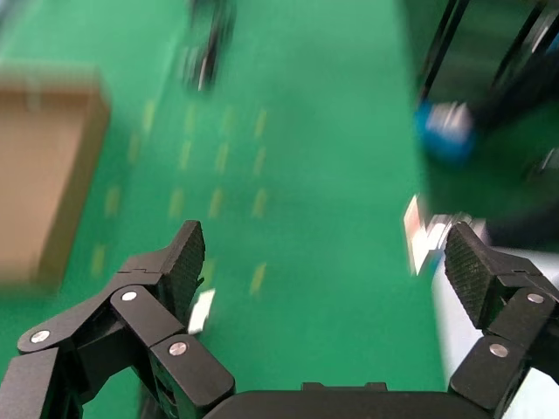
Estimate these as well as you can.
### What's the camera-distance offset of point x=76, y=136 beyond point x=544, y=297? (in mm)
321 millimetres

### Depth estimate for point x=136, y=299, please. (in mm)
105 millimetres

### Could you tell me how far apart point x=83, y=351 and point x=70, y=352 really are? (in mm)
3 millimetres

